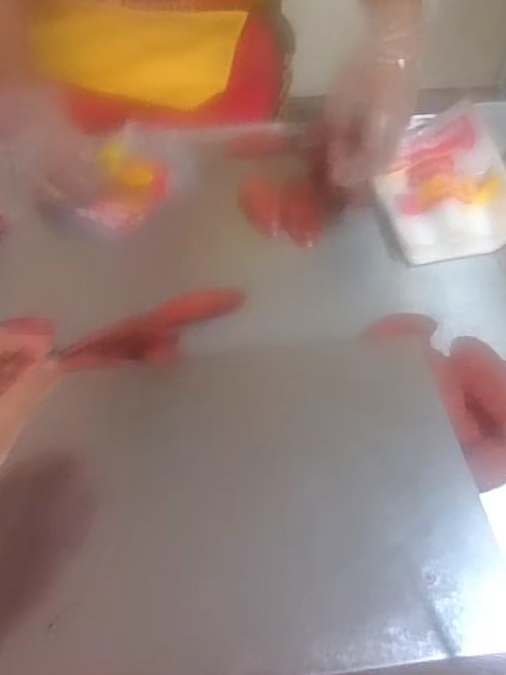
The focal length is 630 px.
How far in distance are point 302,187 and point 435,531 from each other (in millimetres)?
494

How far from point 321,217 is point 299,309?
13.2cm

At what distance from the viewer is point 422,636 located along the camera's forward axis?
1.233ft

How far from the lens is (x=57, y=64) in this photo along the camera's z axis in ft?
2.95

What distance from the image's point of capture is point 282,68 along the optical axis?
3.208 feet

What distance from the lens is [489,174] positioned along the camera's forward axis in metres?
0.78

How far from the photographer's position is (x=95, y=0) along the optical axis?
2.976ft

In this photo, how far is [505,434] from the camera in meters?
0.57

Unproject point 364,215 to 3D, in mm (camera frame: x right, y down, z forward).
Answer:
(131, -144, 765)

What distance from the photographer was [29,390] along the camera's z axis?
376 millimetres

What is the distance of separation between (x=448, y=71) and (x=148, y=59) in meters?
1.27

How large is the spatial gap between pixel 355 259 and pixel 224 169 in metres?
0.21

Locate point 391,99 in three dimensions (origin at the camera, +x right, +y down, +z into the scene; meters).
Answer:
(0.143, -0.245, 0.674)

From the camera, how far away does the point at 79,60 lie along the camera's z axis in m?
0.91

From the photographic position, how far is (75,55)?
905 mm

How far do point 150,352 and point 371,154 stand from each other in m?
0.32

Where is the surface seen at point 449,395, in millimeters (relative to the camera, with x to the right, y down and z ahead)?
(181, 55, 589)
